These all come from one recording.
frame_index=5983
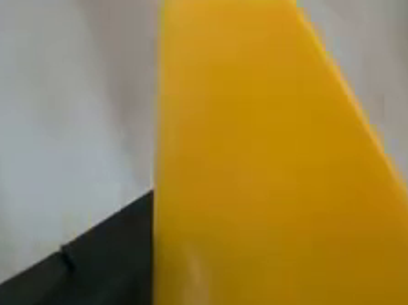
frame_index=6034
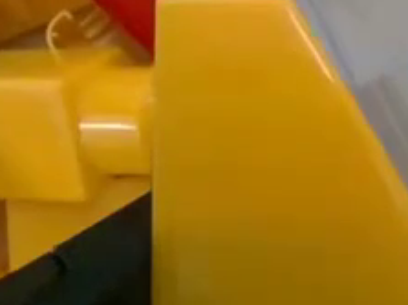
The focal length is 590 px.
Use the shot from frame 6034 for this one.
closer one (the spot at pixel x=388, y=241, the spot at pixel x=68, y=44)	the spot at pixel x=388, y=241
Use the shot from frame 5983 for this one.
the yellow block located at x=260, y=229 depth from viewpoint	3.1 inches
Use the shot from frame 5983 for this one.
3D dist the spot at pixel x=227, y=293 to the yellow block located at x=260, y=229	0.4 inches
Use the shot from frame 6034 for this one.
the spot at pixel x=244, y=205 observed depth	3.1 inches
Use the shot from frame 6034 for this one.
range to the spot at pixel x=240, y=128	3.2 inches
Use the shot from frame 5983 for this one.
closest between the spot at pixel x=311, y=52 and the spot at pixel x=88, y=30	the spot at pixel x=311, y=52
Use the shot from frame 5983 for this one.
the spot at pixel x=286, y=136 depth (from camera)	3.2 inches
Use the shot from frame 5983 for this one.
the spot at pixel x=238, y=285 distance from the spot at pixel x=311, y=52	1.4 inches
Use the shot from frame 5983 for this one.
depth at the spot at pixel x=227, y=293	3.0 inches
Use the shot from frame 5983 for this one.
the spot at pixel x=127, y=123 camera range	9.3 inches
